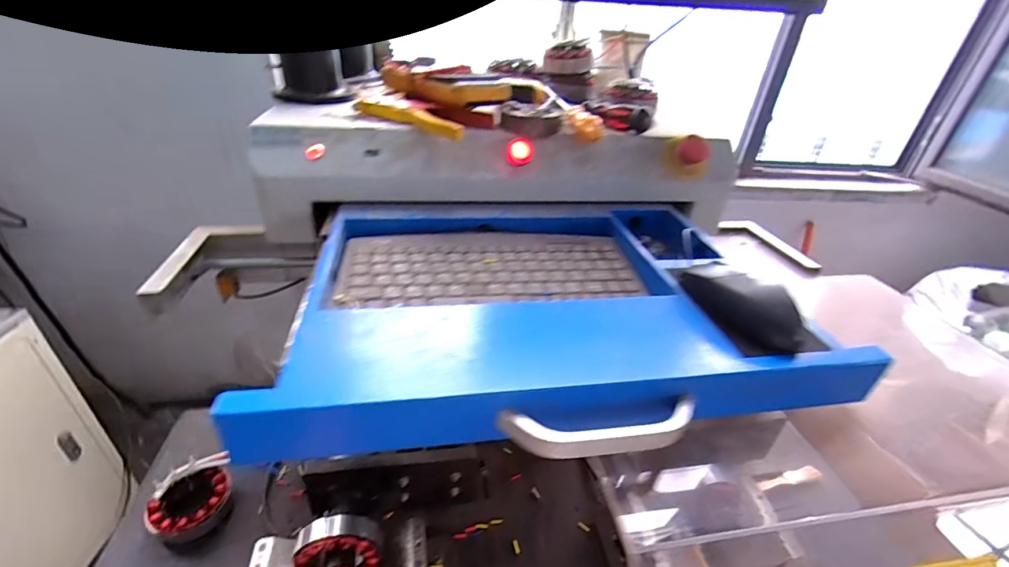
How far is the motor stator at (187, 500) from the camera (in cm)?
54.1
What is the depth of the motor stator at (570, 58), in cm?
72.0
